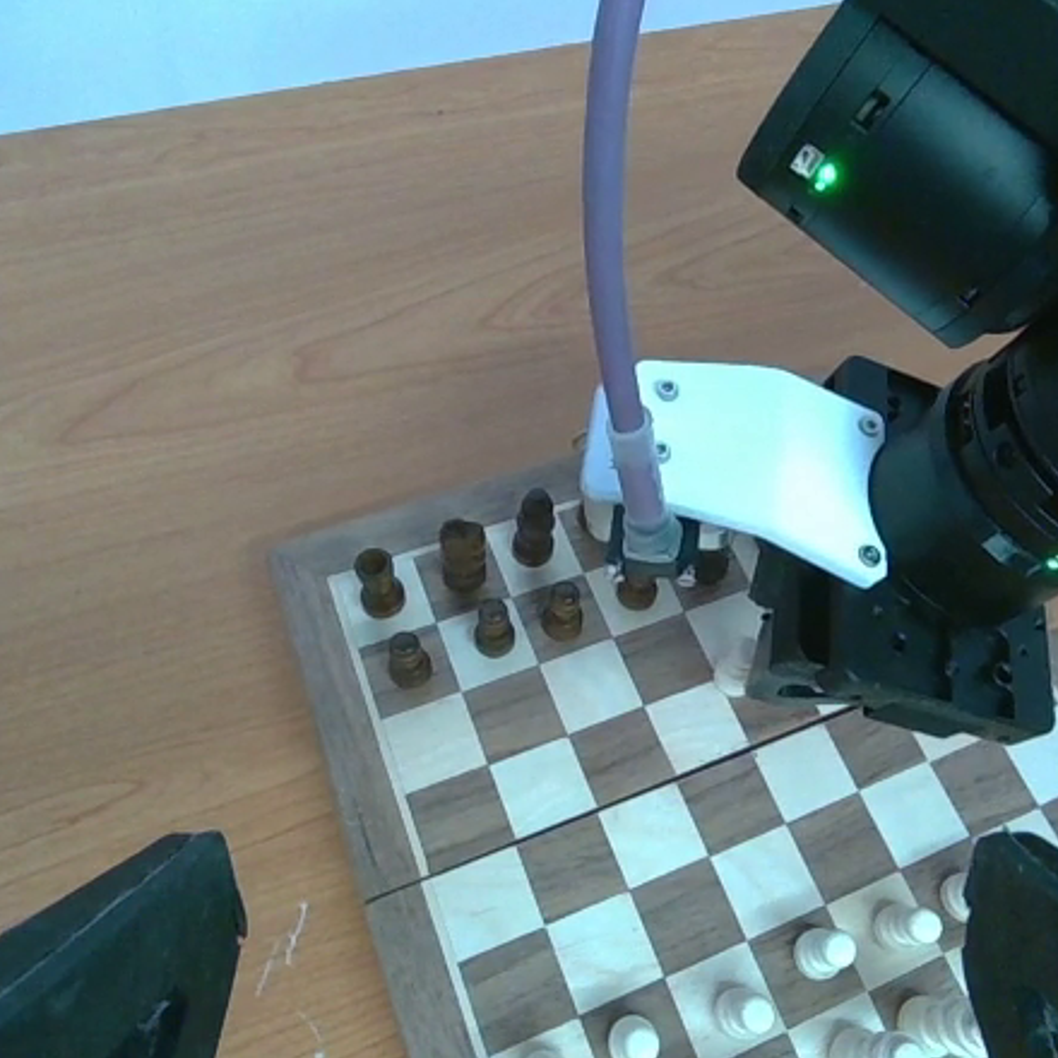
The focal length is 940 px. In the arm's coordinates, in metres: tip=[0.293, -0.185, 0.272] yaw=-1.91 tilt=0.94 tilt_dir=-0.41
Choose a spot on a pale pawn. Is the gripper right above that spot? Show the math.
Pale pawn: at (943, 1023)
Where the gripper would land: (534, 1016)
Gap right in the picture ≈ 0.134 m
Gap up in the picture ≈ -0.001 m
Picture right, in the arm's axes = (cos(yaw), sin(yaw)) = (cos(-1.91), sin(-1.91)) = (-0.333, -0.943)
Picture up, in the arm's axes = (-sin(yaw), cos(yaw)) = (0.943, -0.333)
Move = gap right * picture right + gap up * picture up = 0.134 * (-0.333, -0.943) + (-0.001) * (0.943, -0.333) = (-0.046, -0.126) m
Goal = tip + move = (0.293, -0.185) + (-0.046, -0.126) = (0.247, -0.311) m
Distance to move = sqrt((-0.046)^2 + (-0.126)^2) = 0.134 m
Lined up (within 0.02 m)? 0.134 >= 0.02, so no
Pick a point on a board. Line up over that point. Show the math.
Board: at (595, 837)
Where the gripper would land: (534, 1016)
Gap right in the picture ≈ 0.019 m
Gap up in the picture ≈ 0.057 m
Picture right, in the arm's axes = (cos(yaw), sin(yaw)) = (cos(-1.91), sin(-1.91)) = (-0.333, -0.943)
Picture up, in the arm's axes = (-sin(yaw), cos(yaw)) = (0.943, -0.333)
Move = gap right * picture right + gap up * picture up = 0.019 * (-0.333, -0.943) + 0.057 * (0.943, -0.333) = (0.047, -0.037) m
Goal = tip + move = (0.293, -0.185) + (0.047, -0.037) = (0.340, -0.222) m
Distance to move = sqrt(0.047^2 + (-0.037)^2) = 0.060 m
Already lined up (within 0.02 m)? 0.060 >= 0.02, so no
